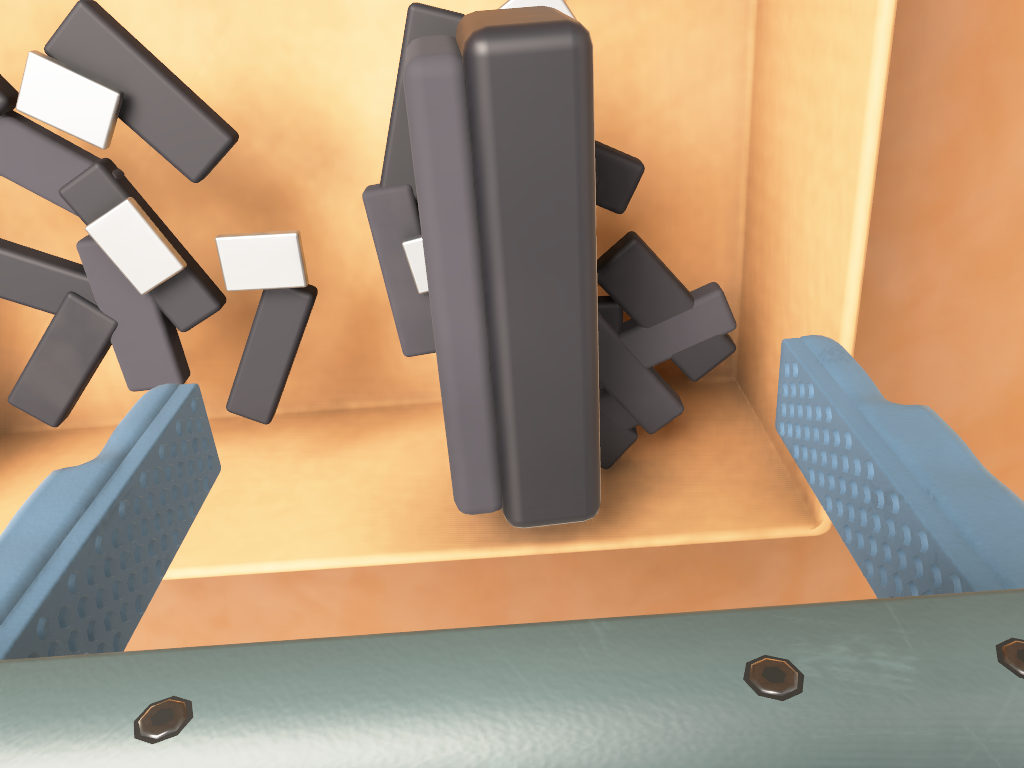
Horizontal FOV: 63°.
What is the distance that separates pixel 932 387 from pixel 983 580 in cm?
30.4

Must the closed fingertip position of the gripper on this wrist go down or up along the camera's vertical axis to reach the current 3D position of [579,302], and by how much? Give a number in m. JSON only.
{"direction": "up", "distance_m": 0.025}

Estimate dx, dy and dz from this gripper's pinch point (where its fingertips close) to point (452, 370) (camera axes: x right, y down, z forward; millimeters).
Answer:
(-12, -8, 61)

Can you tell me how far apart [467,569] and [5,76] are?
27.9cm

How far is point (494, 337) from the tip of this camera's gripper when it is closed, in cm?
5.8

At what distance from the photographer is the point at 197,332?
34.5 cm

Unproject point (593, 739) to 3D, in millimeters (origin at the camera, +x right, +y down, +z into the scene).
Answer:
(6, 27, 64)

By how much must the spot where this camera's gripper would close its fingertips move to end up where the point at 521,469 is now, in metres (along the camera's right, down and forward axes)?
(0.006, 0.020, 0.073)

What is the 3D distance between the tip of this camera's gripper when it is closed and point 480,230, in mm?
60

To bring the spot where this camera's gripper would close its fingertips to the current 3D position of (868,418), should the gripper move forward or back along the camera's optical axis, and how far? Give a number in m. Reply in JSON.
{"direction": "back", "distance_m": 0.035}

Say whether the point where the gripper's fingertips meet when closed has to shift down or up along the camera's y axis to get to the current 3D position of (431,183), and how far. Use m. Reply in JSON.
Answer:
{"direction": "up", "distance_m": 0.052}

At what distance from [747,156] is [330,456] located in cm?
19.6

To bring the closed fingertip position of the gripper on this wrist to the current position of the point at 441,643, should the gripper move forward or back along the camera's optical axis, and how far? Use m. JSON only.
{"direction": "back", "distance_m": 0.089}

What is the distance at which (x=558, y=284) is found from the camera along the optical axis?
21.2cm

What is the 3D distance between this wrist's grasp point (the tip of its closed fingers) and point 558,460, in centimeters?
7.7

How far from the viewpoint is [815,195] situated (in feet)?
0.813

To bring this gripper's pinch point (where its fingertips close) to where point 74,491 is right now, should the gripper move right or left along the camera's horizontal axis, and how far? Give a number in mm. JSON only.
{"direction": "left", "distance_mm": 62}

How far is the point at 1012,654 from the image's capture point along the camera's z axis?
0.068 metres

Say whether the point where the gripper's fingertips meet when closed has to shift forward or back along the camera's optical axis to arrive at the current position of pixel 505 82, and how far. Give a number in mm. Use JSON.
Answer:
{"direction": "forward", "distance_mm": 24}

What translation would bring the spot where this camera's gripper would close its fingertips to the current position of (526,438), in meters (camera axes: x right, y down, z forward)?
(0.008, 0.011, 0.069)
